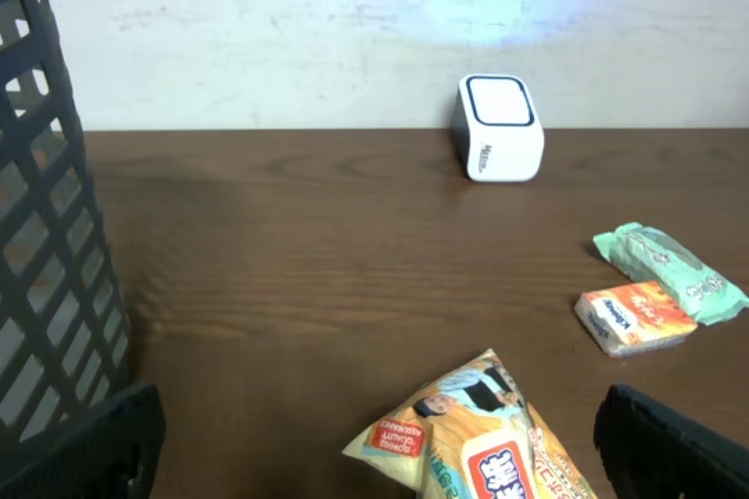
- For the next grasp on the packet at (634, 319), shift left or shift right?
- Right
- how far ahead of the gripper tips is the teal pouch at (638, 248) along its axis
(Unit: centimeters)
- 30.0 cm
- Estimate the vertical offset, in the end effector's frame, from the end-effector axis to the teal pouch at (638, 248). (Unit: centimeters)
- Down 10.7 cm
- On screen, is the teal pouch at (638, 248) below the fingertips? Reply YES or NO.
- NO
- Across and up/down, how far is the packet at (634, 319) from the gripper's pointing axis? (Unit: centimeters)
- Right 20.1 cm, then down 13.1 cm
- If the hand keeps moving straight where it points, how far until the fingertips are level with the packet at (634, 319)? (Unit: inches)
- 8.7 in
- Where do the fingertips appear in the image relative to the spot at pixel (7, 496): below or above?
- Above
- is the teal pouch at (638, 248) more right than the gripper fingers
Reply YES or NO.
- YES
